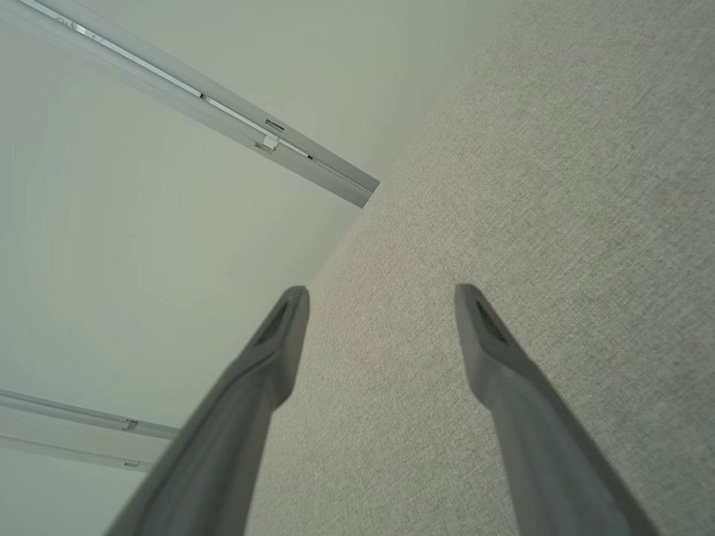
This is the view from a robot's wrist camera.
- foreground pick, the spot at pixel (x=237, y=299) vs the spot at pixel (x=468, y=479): The spot at pixel (x=468, y=479)
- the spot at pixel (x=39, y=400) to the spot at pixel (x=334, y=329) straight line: 1173 mm
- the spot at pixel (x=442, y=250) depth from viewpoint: 270 mm
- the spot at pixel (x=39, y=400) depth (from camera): 1061 mm
